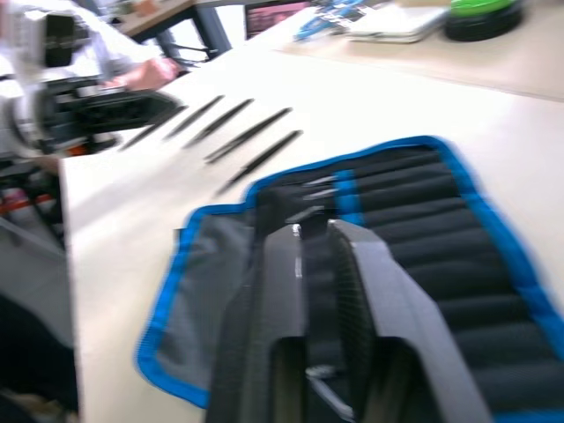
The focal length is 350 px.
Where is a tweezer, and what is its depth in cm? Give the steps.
Pixel: (240, 140)
Opposite edges: (207, 161), (289, 107)
Size in pixels = sqrt((289 - 207)**2 + (161 - 107)**2) = 98 px
Real size ~ 11.6 cm
Distance from the camera = focal length * real size / size in pixels = 350 * 11.6 / 98 = 41.4 cm
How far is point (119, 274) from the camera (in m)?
0.283
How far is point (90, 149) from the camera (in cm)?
34.9
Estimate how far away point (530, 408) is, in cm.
12.7
